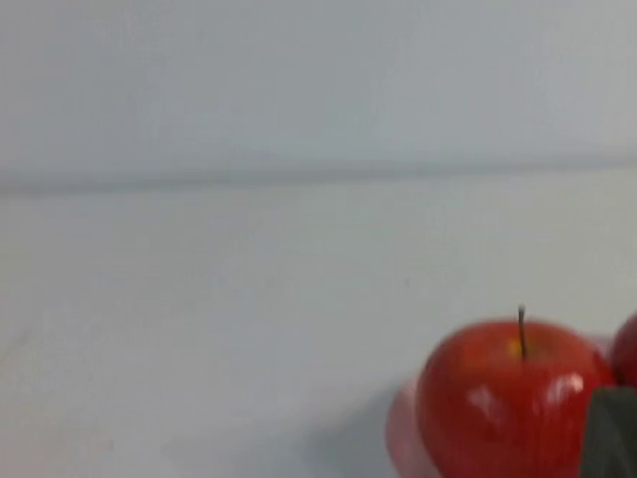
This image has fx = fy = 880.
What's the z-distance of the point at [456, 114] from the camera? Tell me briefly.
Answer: About 74.6 centimeters.
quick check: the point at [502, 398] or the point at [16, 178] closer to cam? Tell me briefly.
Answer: The point at [502, 398] is nearer the lens.
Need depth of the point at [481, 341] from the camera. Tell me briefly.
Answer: It's about 35.2 centimeters away.
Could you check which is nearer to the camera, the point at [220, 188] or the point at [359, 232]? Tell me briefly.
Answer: Should be the point at [359, 232].
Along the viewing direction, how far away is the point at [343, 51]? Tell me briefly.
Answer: Roughly 71.1 centimeters from the viewpoint.
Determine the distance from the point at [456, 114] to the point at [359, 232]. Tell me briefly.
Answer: approx 15.6 centimeters
